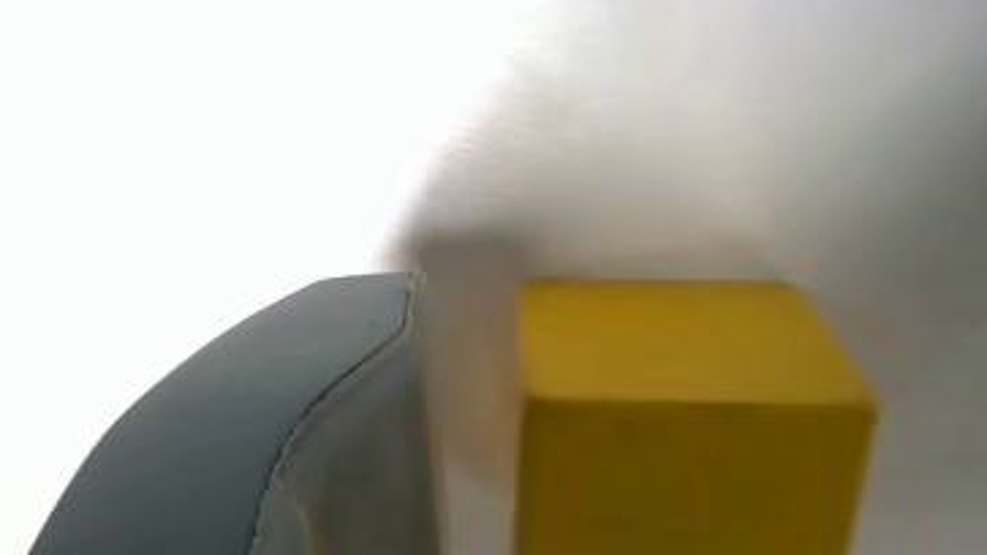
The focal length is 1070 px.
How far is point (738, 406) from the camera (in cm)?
12.0
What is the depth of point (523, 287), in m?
0.155
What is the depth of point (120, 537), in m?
0.083
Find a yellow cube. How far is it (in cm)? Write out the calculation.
Position in the image: (694, 409)
Endpoints: (521, 475), (864, 484)
Apparent span = √((864 − 521)² + (484 − 475)²) = 343 px
Physical span ≈ 3.9 cm
Distance from the camera = focal length × physical span ÷ apparent span = 1070 × 3.9 ÷ 343 = 12.2 cm
